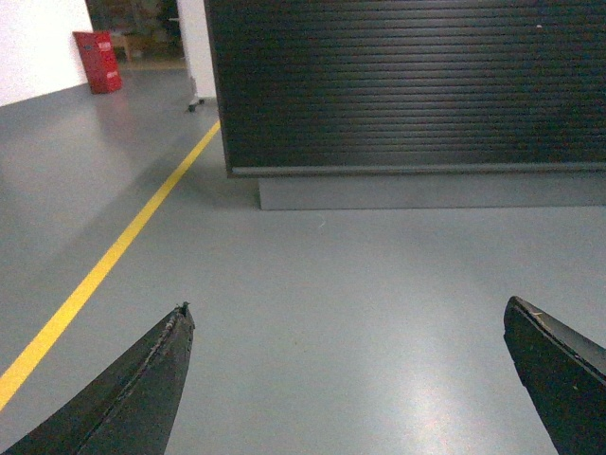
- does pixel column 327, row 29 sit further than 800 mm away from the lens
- yes
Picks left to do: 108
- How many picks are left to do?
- 108 picks
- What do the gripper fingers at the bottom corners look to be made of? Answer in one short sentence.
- They look like ridged black plastic or rubber.
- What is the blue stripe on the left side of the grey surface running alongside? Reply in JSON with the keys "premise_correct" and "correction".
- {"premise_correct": false, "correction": "The stripe on the left side is yellow, not blue."}
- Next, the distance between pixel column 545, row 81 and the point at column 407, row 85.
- Best guess: 420 mm.
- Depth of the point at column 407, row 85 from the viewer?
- I'd say 1146 mm.
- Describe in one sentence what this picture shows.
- A smooth grey surface with a coloured line along the left, a large dark ribbed panel at the back, a red object in the far left background, and two dark gripper fingers at the lower edges.
